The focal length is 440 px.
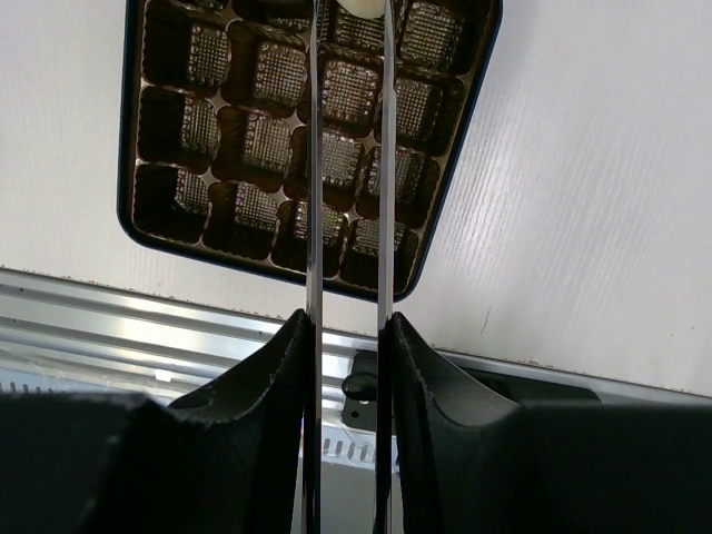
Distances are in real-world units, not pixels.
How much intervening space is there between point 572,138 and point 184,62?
249mm

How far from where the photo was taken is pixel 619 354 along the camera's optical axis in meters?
0.335

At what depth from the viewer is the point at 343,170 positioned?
0.289 meters

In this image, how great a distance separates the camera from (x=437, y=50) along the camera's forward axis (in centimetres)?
26.1

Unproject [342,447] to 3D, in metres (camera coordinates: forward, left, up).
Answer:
(0.376, 0.014, -0.157)

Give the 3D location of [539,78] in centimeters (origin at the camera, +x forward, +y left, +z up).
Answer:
(26.8, -11.2, 11.7)

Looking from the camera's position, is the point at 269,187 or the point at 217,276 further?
the point at 217,276

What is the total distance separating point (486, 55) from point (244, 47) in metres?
0.133

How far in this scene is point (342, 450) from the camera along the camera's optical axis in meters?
0.377

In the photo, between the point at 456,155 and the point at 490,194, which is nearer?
the point at 456,155

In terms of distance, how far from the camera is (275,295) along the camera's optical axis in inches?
13.03

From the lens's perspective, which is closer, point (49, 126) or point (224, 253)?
point (224, 253)

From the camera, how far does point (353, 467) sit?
387 mm

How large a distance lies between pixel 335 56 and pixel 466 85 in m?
0.087

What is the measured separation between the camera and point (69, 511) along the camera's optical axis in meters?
0.029

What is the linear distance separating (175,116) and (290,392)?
9.53 inches

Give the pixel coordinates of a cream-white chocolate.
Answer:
(362, 6)

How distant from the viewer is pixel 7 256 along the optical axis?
13.00 inches
